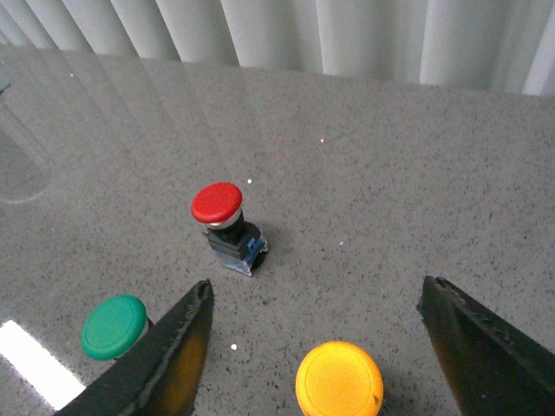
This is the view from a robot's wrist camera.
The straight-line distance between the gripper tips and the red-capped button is 168 mm.
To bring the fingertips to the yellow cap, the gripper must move 20 mm to the right, 74 mm down and 19 mm forward.
